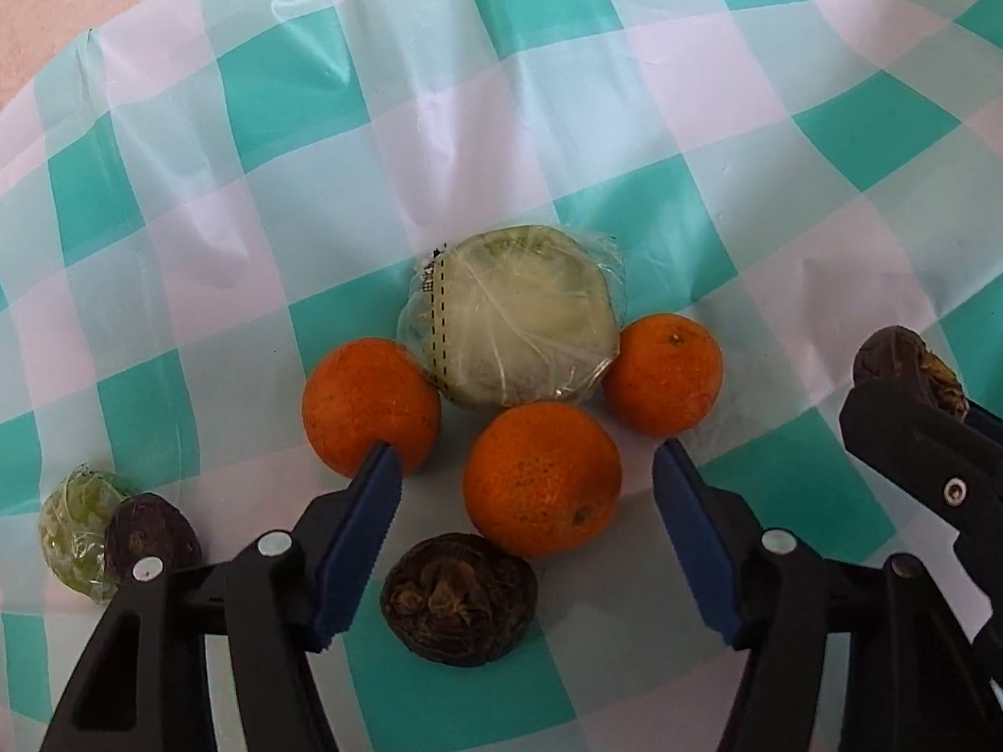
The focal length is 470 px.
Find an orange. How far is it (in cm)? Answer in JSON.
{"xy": [543, 480], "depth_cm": 10.6}
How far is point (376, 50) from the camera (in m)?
0.15
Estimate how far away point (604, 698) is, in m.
0.10
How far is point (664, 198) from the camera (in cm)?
17.1
